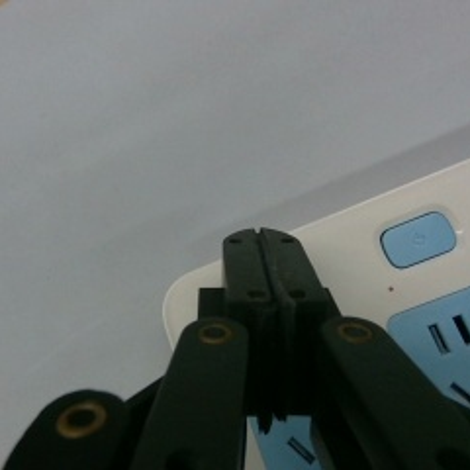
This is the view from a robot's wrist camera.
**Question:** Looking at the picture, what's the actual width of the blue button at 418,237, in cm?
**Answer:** 1.1 cm

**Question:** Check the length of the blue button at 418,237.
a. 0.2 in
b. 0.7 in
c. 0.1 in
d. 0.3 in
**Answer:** b.

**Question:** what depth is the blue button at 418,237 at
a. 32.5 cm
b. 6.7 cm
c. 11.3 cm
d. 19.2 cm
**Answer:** c.

